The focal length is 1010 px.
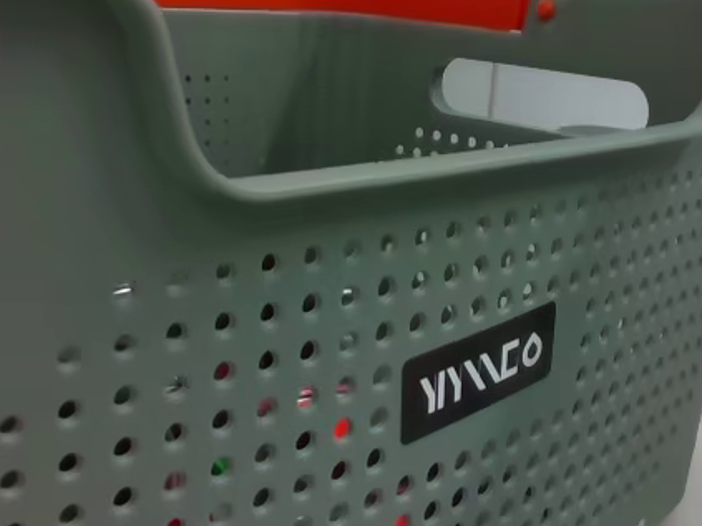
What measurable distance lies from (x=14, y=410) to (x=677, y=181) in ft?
0.67

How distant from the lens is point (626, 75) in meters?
0.40

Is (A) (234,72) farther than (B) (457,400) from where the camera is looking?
Yes

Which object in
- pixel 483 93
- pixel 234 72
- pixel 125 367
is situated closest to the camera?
pixel 125 367

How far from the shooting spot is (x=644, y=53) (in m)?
0.40

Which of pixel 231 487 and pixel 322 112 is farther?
pixel 322 112

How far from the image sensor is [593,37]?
0.41 m

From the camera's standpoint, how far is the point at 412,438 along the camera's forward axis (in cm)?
23.5

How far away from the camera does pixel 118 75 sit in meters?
0.16

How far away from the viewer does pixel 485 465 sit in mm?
259

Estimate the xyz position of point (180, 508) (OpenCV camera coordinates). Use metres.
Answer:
(-0.033, 0.047, 0.196)

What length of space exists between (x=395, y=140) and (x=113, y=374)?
33.2 cm

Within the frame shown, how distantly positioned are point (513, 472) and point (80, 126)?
0.16 meters

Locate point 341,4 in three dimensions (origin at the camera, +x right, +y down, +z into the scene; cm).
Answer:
(-0.5, -12.6, 49.3)

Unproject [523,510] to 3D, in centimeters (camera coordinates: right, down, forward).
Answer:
(4.7, 6.8, 27.8)

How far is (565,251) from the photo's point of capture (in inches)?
10.21

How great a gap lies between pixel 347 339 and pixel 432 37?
0.29 m

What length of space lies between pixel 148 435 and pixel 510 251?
0.10m

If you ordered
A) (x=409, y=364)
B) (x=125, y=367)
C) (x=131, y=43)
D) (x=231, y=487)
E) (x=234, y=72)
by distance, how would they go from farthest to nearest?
1. (x=234, y=72)
2. (x=409, y=364)
3. (x=231, y=487)
4. (x=125, y=367)
5. (x=131, y=43)

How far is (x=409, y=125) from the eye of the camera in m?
0.49

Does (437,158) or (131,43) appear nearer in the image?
(131,43)

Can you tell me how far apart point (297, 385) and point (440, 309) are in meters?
0.04

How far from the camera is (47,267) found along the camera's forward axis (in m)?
0.16
